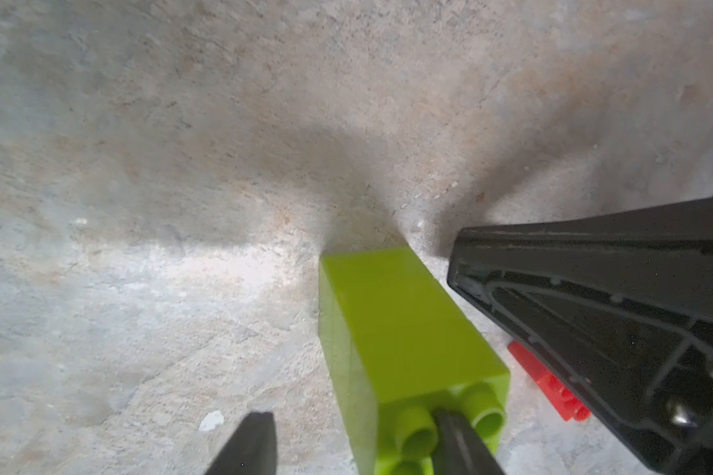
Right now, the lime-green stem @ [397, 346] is 1.9 cm from the gripper tips.
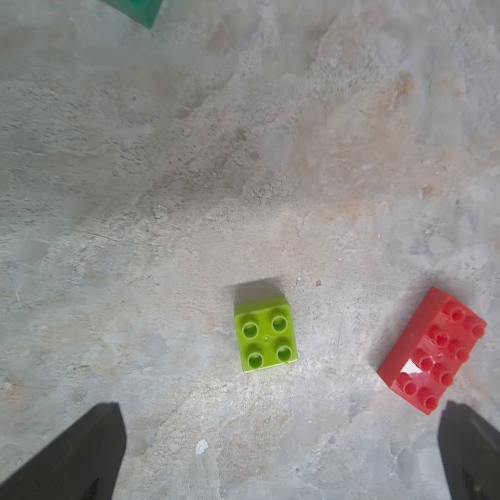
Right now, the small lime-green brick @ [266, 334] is 9.1 cm from the gripper tips.
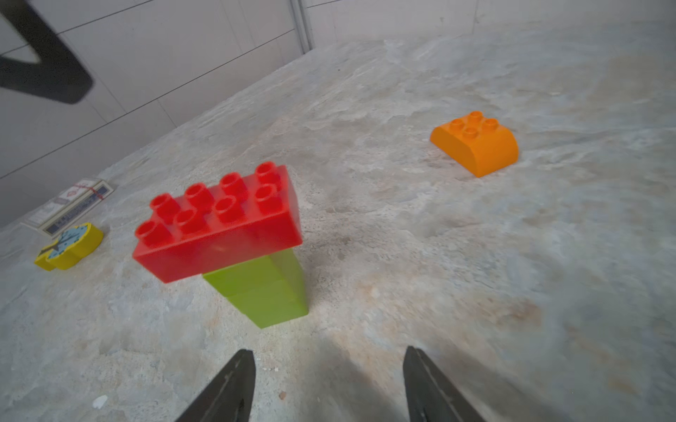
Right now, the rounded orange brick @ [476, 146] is 16.8 cm from the gripper tips.
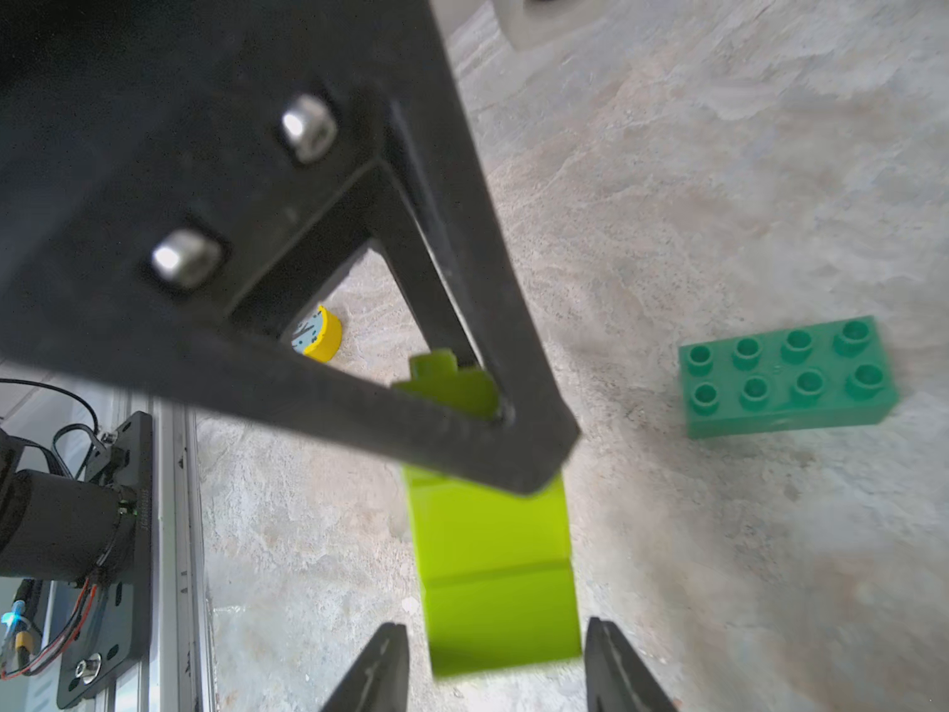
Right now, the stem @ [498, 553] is 2.4 cm from the gripper tips.
